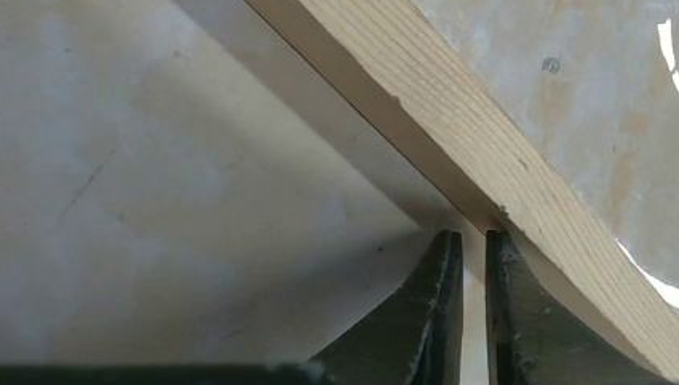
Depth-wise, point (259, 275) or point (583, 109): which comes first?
Point (259, 275).
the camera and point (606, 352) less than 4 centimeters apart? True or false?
False.
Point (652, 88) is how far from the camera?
About 17.5 centimeters.
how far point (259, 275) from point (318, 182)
About 2.0 centimeters.
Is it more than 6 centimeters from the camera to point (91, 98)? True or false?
True.
